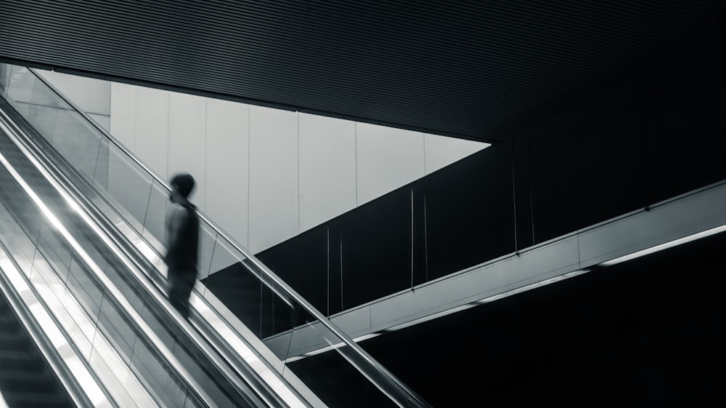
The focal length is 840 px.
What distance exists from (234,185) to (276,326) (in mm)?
7698

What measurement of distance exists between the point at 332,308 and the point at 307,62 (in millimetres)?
10398

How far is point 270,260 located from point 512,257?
7.13 m

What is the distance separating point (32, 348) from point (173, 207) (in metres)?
2.73

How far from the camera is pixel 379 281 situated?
17.6 meters

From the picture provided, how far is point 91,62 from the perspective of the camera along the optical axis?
812 cm

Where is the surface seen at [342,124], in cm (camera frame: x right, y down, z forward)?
(-33, -126, 1334)

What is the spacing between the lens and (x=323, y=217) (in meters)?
13.7

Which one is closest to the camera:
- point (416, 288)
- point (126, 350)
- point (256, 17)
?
point (256, 17)

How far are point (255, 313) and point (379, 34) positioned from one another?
328cm

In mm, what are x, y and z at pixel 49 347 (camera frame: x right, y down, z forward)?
(-2907, 1324, 7734)

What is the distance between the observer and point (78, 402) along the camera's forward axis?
6992 mm

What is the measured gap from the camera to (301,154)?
14.2 m

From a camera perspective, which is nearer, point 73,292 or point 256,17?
point 256,17

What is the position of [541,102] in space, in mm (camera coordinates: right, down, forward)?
(1983, -1123, 9297)

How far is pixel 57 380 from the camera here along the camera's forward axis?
7371 mm

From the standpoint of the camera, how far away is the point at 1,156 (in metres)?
11.3

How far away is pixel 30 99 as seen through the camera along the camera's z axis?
13.8 m

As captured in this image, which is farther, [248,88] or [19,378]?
[248,88]

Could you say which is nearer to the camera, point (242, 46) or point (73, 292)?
point (242, 46)

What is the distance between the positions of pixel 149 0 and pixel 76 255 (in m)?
4.07

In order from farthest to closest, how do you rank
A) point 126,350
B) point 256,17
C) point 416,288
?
point 416,288 → point 126,350 → point 256,17

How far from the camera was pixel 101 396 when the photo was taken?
277 inches
